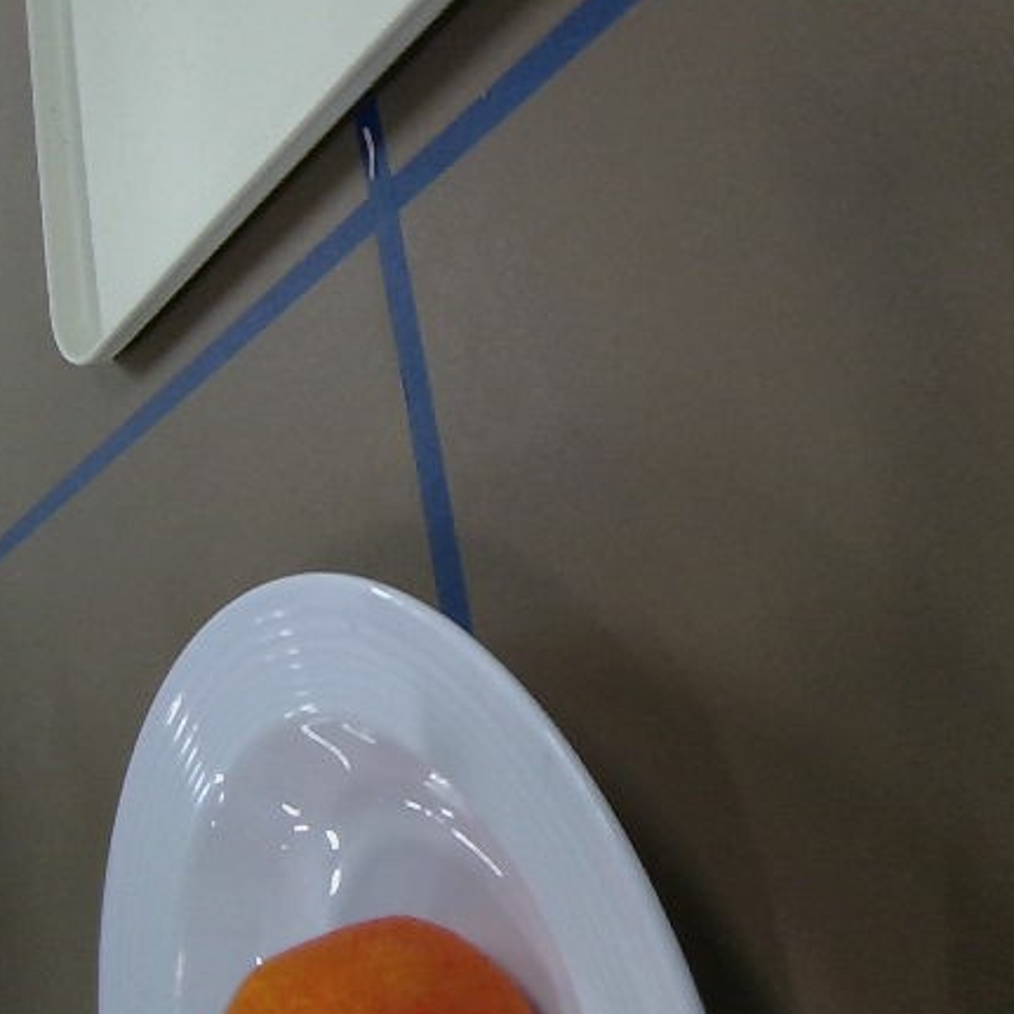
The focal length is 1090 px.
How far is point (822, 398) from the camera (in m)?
0.185
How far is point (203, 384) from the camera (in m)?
0.355
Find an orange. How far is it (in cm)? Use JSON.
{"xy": [401, 970], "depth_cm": 20.7}
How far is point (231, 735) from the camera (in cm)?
26.6
